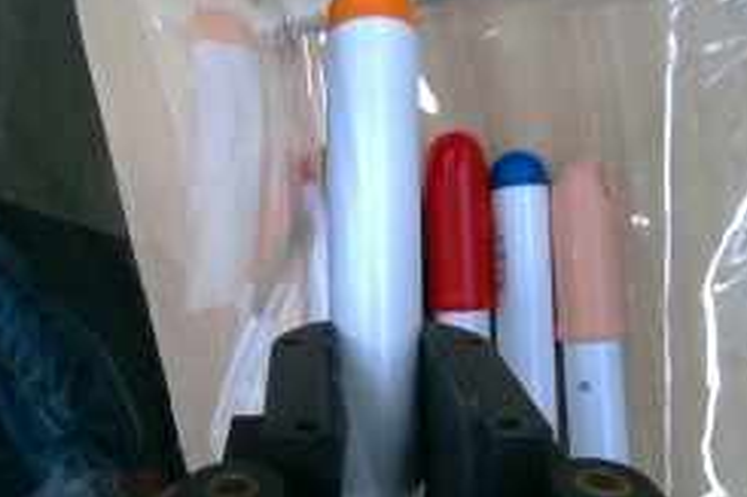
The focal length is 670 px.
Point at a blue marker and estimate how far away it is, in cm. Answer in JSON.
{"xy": [519, 254], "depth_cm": 16.7}
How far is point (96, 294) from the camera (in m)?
0.273
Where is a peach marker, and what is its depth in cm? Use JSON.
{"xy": [589, 254], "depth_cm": 16.7}
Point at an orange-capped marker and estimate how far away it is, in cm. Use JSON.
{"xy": [373, 196], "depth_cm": 12.0}
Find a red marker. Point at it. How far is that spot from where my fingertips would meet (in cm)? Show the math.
Where the fingertips would meet: at (371, 371), depth ≈ 11.2 cm
Red marker: at (461, 221), depth ≈ 16.9 cm
Ahead = object depth − fingertip depth = 16.9 − 11.2 = 5.7 cm
Right of the fingertips ≈ 2.8 cm
Down from the fingertips ≈ -3.5 cm
Straight-line distance = √(ahead² + right² + down²) = √(5.7² + 2.8² + (-3.5)²) = 7.3 cm
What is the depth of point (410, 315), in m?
0.120
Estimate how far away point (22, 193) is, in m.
0.275
